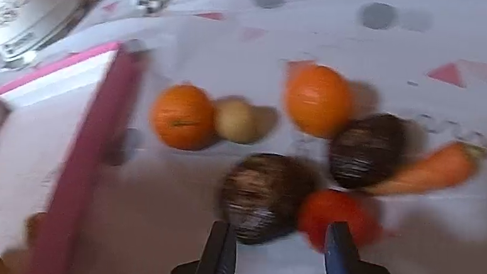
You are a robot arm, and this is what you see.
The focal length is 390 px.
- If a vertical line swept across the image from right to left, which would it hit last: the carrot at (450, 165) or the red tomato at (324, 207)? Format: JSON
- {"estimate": "the red tomato"}
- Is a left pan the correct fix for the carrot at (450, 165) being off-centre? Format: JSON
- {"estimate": "no"}
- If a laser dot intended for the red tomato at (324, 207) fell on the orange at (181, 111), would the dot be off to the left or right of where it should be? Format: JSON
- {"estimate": "left"}
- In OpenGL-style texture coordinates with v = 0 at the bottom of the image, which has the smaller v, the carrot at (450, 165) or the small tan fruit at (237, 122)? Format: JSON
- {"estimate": "the carrot"}
